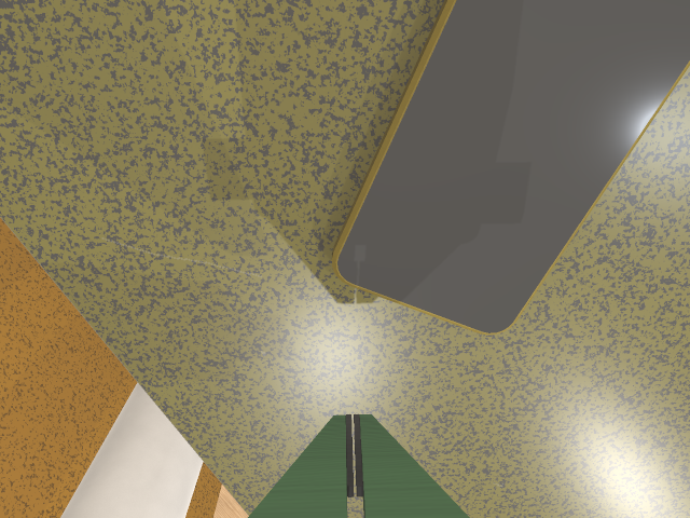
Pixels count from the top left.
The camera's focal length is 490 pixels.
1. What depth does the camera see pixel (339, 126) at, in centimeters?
about 15.7 centimeters
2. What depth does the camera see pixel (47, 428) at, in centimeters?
about 54.7 centimeters
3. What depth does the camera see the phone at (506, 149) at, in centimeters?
about 15.2 centimeters
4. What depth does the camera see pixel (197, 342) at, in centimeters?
about 19.3 centimeters
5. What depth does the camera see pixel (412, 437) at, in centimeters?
about 21.5 centimeters
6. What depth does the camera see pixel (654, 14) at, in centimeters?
about 13.6 centimeters
